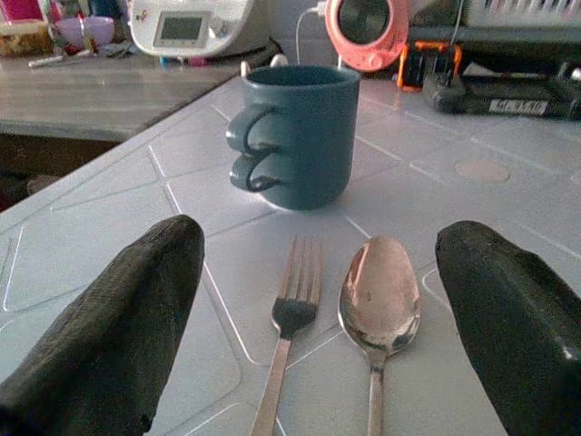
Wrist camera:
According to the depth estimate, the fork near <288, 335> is 6.8 in from the camera.
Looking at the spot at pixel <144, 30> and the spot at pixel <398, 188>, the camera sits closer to the spot at pixel <398, 188>.
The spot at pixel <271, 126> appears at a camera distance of 9.2 in.
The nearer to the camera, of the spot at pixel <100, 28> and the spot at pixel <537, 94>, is the spot at pixel <537, 94>.
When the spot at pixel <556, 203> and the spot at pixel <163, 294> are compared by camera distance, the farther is the spot at pixel <556, 203>.
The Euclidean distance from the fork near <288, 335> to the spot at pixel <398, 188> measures 6.8 in.
